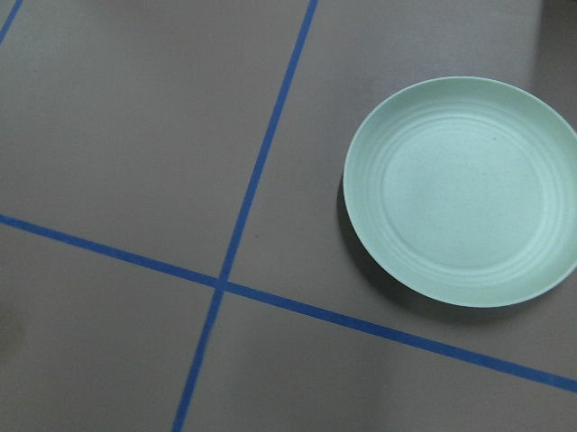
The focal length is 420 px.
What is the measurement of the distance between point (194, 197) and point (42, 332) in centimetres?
21.3

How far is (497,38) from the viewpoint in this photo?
455mm

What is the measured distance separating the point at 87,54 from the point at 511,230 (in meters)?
0.533

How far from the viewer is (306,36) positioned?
490mm

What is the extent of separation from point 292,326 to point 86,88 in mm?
384

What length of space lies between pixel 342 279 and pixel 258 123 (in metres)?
0.197

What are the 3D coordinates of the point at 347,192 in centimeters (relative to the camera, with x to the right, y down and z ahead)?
(5.7, -2.2, 40.4)

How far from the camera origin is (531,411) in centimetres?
35.8

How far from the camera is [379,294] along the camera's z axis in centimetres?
40.1

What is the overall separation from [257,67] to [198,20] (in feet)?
0.354

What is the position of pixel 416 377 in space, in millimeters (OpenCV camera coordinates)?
(116, 149, 378)

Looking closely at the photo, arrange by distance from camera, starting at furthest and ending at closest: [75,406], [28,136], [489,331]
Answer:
[28,136], [75,406], [489,331]

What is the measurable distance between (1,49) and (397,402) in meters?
0.643

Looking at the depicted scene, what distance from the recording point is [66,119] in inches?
19.92

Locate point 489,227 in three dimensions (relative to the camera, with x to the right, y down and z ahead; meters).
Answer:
(0.191, 0.012, 0.397)

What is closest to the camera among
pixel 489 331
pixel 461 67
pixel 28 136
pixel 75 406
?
pixel 489 331

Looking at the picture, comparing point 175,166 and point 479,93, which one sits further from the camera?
point 175,166

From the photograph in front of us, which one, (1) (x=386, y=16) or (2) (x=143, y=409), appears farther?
(1) (x=386, y=16)

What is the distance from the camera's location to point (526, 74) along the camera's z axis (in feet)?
1.441

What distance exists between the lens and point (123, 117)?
49.6 cm

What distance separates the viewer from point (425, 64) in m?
0.458

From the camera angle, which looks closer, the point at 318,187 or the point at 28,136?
the point at 318,187

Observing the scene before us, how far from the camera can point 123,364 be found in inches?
16.45
